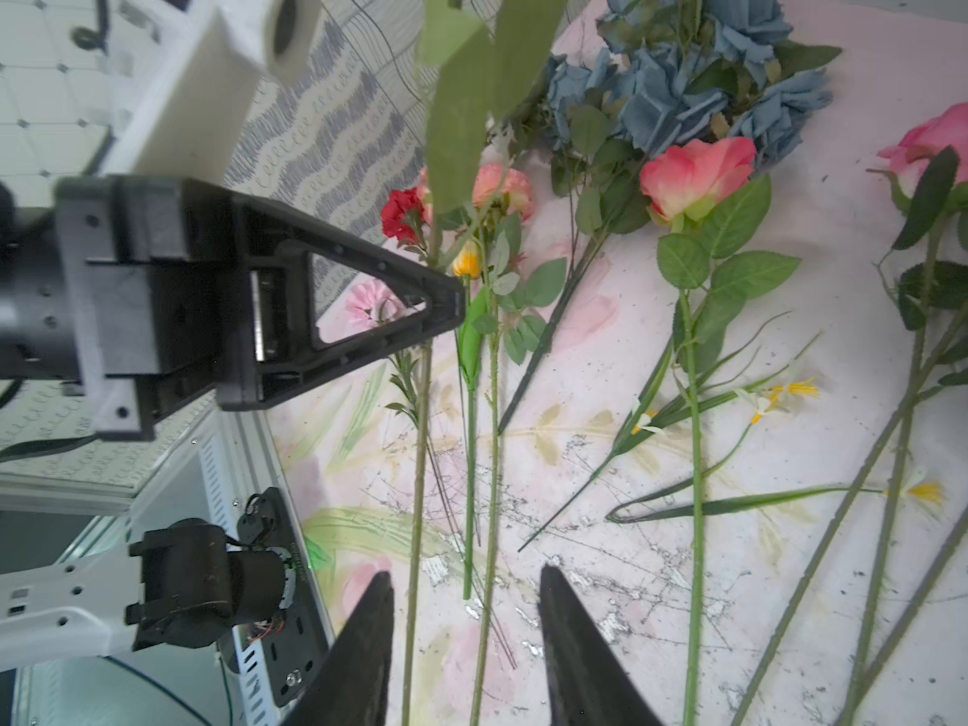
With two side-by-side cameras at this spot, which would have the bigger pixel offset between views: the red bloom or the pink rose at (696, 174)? the pink rose
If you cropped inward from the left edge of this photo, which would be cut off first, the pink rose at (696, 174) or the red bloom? the red bloom
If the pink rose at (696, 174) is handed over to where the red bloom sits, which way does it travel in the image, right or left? left
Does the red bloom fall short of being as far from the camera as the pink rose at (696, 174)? no
